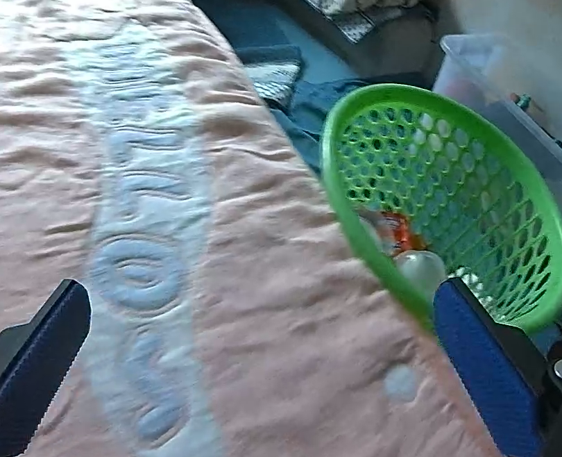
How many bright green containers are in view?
Just one.
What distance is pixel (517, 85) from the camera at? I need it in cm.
about 86.1 cm
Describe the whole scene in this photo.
A soft pinkish fabric with a pale blue patterned strip covers most of the left side of the view. Next to it on the right is a tilted container with holes in its sides and a few small items inside, with dark blue cloth and a translucent plastic container behind it. Parts of the gripper show at the lower left and lower right edges.
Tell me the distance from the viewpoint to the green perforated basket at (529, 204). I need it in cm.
about 40.1 cm
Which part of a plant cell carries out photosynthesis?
The chloroplast.
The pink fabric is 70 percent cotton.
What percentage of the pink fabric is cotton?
The pink fabric is 70 percent cotton.
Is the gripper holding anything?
No, there is nothing between its two fingers.
